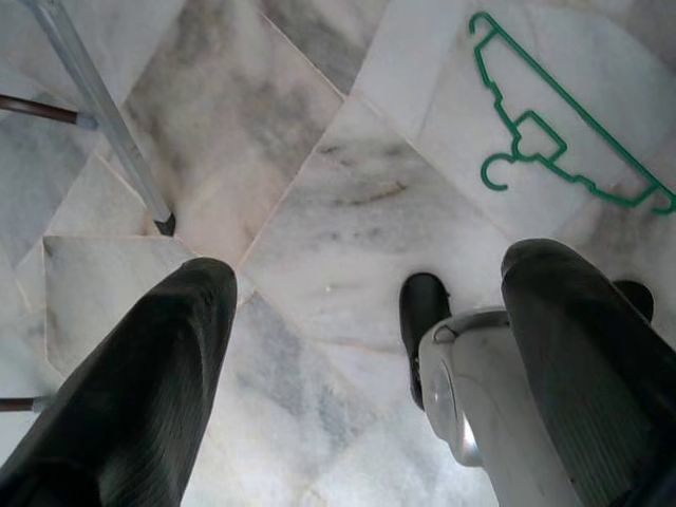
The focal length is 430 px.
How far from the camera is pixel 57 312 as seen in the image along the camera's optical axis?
0.703 metres

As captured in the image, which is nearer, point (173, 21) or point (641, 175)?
point (641, 175)

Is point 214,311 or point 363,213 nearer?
point 214,311

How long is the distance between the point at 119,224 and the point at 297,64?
375 millimetres

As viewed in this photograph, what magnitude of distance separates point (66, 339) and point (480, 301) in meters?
0.661

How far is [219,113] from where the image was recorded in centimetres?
65.6

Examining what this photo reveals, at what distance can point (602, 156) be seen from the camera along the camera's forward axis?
576 mm

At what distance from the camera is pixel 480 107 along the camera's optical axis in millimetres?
596

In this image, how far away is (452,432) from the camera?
11.08 inches

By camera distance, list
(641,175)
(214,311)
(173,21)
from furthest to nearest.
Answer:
(173,21) > (641,175) > (214,311)

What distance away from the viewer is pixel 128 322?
69 millimetres

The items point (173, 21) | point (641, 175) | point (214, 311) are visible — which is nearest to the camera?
point (214, 311)

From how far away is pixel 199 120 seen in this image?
66.0cm

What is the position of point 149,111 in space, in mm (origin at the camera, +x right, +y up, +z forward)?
(-307, 227, 673)

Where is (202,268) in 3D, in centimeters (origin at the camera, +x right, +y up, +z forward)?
(-3.0, -0.3, 9.1)

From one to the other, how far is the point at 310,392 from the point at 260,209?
0.929 ft

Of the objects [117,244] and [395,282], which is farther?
[117,244]

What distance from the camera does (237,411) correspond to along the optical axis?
0.658 meters

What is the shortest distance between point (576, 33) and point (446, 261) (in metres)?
0.355

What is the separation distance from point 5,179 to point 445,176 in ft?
2.359

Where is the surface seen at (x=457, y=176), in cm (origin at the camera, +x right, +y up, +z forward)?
(16.1, 11.0, 60.3)

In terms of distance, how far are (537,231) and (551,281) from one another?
1.830ft

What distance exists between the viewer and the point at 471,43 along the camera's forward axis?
59.6 cm
